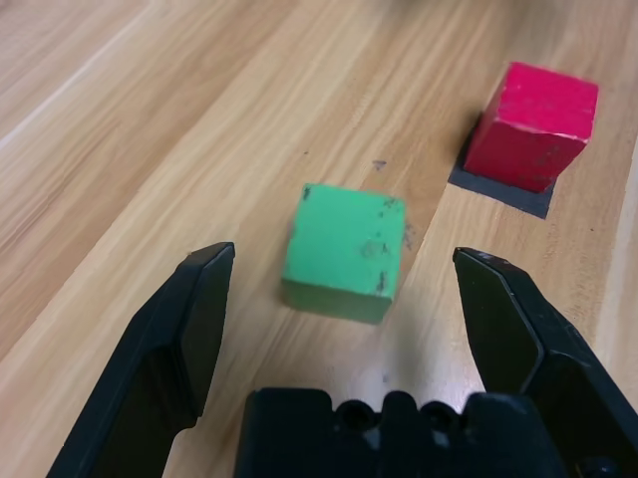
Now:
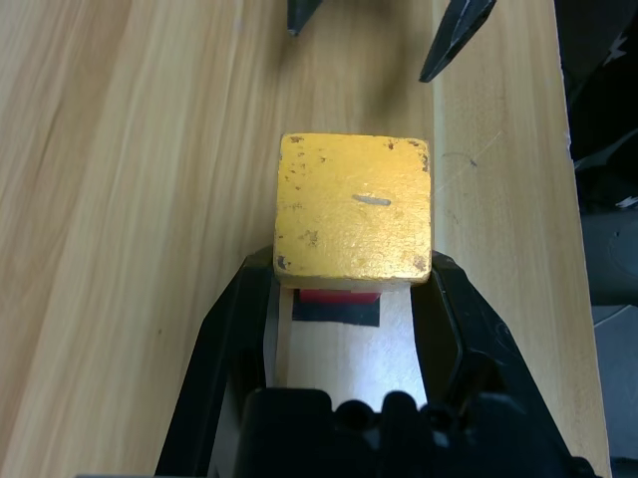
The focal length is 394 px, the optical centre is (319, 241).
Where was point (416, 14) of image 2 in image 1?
out of view
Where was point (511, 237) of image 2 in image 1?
out of view
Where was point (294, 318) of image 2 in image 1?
[450, 181]
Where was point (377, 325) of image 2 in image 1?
[543, 217]
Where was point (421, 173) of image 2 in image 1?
moved
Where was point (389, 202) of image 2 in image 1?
moved
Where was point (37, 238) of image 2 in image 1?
[228, 46]
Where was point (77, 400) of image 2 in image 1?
[209, 177]
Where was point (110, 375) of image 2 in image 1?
[247, 168]
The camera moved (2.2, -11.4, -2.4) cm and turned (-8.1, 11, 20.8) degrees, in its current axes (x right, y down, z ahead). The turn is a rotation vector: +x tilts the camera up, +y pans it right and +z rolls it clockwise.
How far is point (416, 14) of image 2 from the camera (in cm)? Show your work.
In image 1: out of view, so can't triangulate
Estimated depth ≈ 28.3 cm
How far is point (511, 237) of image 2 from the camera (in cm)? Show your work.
In image 1: out of view, so can't triangulate
Estimated depth ≈ 23.6 cm
